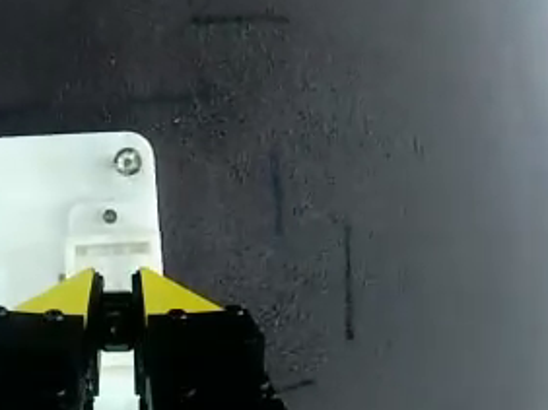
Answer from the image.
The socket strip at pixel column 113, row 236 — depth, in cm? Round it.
roughly 12 centimeters
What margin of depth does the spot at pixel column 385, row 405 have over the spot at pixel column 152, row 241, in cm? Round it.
roughly 8 centimeters
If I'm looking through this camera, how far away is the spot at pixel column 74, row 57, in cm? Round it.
roughly 13 centimeters
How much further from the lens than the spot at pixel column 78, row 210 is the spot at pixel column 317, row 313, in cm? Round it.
roughly 5 centimeters
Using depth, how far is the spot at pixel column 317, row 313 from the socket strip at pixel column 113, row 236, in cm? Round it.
roughly 10 centimeters
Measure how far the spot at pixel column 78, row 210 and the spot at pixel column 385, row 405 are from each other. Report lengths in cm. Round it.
roughly 18 centimeters
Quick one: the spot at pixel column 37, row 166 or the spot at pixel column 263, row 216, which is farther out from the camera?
the spot at pixel column 263, row 216
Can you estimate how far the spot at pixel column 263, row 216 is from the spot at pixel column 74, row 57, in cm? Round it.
roughly 10 centimeters
